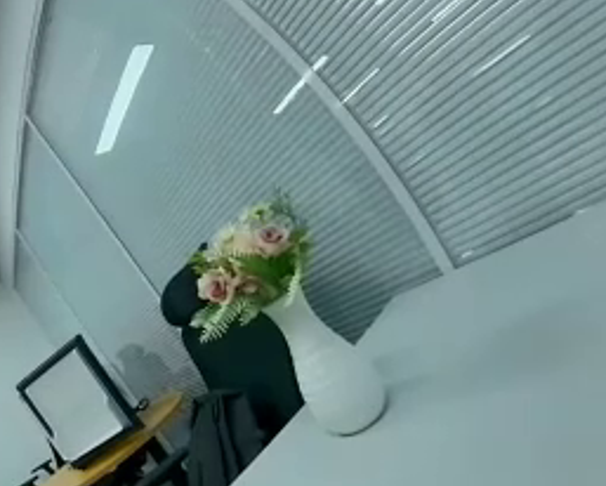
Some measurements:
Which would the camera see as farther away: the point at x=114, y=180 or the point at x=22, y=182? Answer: The point at x=22, y=182.
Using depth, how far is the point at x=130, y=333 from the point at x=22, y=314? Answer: Approximately 2.14 metres.
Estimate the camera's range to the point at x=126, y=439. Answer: Approximately 1.14 metres.
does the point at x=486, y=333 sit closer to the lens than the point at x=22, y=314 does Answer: Yes.
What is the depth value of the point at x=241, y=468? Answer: Approximately 0.81 metres.
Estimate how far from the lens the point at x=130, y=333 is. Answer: Approximately 1.83 metres.
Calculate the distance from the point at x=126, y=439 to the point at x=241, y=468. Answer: Approximately 0.67 metres.
